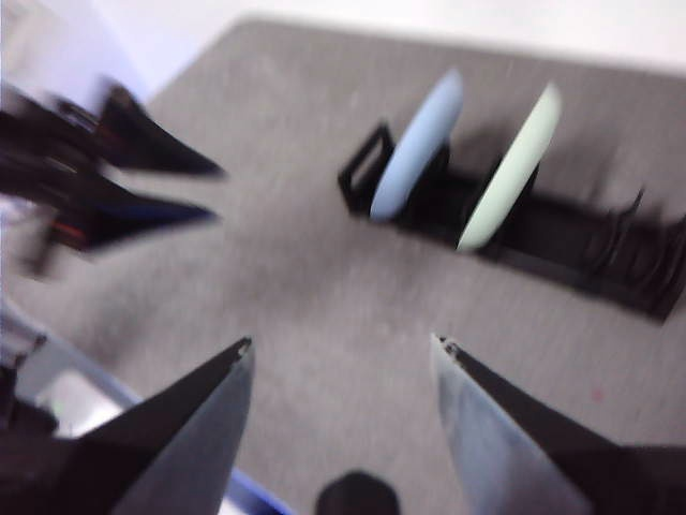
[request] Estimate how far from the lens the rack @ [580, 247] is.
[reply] 22.3 in
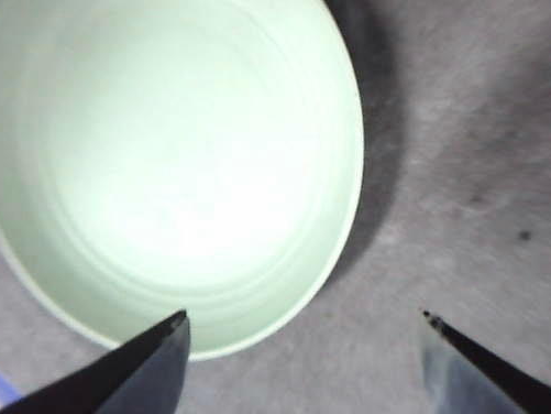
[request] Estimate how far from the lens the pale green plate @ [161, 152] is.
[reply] 9.8 in
